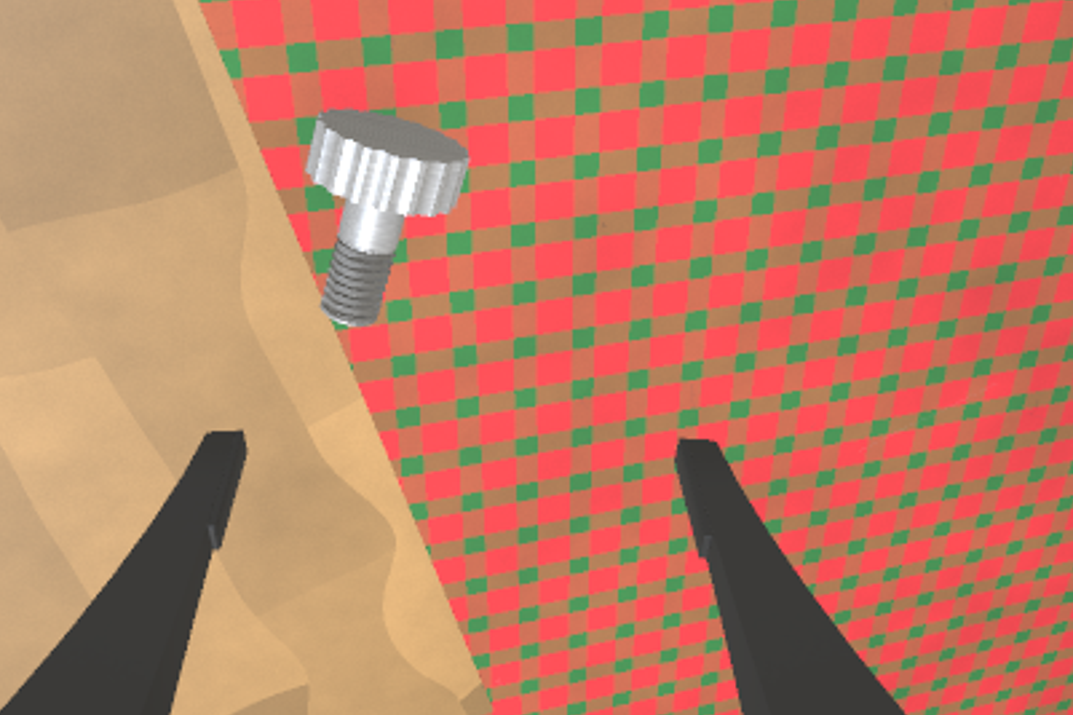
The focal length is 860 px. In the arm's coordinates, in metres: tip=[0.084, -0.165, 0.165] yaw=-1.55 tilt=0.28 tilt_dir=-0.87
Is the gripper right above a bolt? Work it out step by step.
Bolt: pixel (386, 180)
Where the gripper would land: (383, 222)
Error right in the picture ≈ 0.000 m
Error up in the picture ≈ 0.014 m
Picture right, in the arm's axes = (cos(yaw), sin(yaw)) = (cos(-1.55), sin(-1.55)) = (0.021, -1.000)
Picture up, in the arm's axes = (-sin(yaw), cos(yaw)) = (1.000, 0.021)
Move = error right × picture right + error up × picture up = 0.000 × (0.021, -1.000) + 0.014 × (1.000, 0.021) = (0.014, 0.000) m
Goal = tip + move = (0.084, -0.165) + (0.014, 0.000) = (0.098, -0.165) m
Distance to move = √(0.014² + 0.000²) = 0.014 m
Lined up (within 0.02 m)? 0.014 < 0.02, so yes
